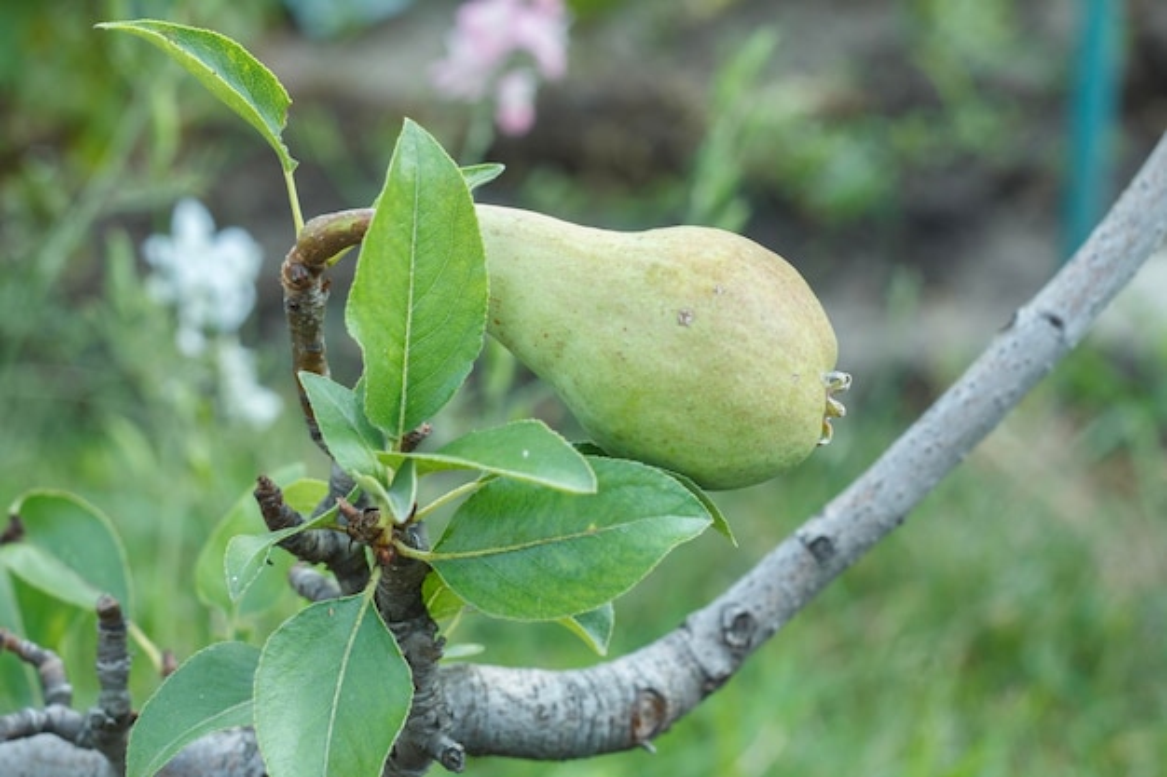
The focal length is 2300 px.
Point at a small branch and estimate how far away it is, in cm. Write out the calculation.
Location: (315, 293)
Endpoints: (312, 438), (327, 215)
Apparent span = sqrt((327 - 312)**2 + (438 - 215)**2) = 224 px
Actual span ~ 4.8 cm
Depth = focal length * actual span / apparent span = 2300 * 4.8 / 224 = 49.3 cm
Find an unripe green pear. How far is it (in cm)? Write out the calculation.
Location: (668, 343)
Endpoints: (485, 246), (839, 414)
Apparent span = sqrt((839 - 485)**2 + (414 - 246)**2) = 392 px
Actual span ~ 8.2 cm
Depth = focal length * actual span / apparent span = 2300 * 8.2 / 392 = 48.1 cm
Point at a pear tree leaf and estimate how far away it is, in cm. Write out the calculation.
Location: (416, 287)
Endpoints: (401, 436), (427, 135)
Apparent span = sqrt((427 - 401)**2 + (436 - 135)**2) = 302 px
Actual span ~ 6.3 cm
Depth = focal length * actual span / apparent span = 2300 * 6.3 / 302 = 48.0 cm
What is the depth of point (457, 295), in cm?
48.0
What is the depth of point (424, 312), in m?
0.48
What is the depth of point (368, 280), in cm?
47.6
